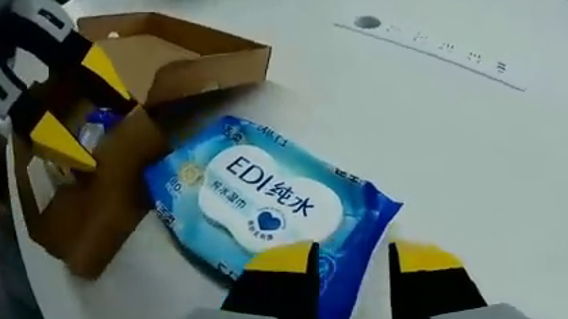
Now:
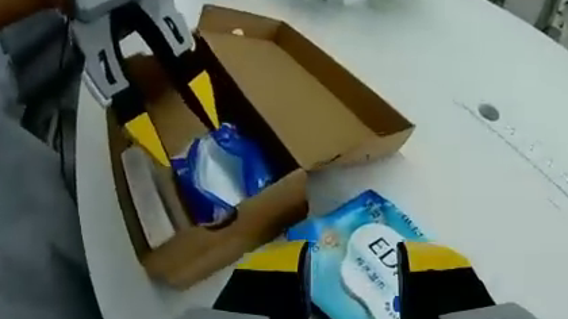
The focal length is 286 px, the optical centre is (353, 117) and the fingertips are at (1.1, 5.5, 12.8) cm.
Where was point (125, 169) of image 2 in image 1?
[29, 177]
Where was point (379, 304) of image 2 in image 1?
[241, 225]
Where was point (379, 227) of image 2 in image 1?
[240, 148]
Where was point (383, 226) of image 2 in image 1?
[245, 146]
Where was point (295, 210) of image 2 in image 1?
[151, 153]
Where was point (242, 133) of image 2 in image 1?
[115, 110]
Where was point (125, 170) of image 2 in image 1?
[29, 178]
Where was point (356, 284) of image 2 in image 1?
[215, 210]
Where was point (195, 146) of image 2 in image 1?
[81, 132]
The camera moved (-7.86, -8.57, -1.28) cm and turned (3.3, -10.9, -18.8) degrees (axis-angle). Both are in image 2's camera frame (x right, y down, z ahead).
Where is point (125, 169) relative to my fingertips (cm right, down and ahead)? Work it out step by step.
Same point in image 1: (29, 177)
Lens distortion: too large to triangulate
Depth by eye ≈ 21.2 cm
Right of the camera ≈ -22.5 cm
Down from the camera ≈ 5.1 cm
From the fingertips = (right, down, depth) − fingertips = (-22.5, 5.1, 21.2) − (1.1, 5.5, 12.8) = (-23.6, -0.4, 8.4) cm
Between the fingers? no
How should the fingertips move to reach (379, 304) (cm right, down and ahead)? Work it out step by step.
Same point in image 1: (241, 225)
Lens distortion: too large to triangulate
Depth by eye ≈ 18.3 cm
Right of the camera ≈ 2.0 cm
Down from the camera ≈ 14.2 cm
From the fingertips = (right, down, depth) − fingertips = (2.0, 14.2, 18.3) − (1.1, 5.5, 12.8) = (0.9, 8.7, 5.5) cm
Between the fingers? no
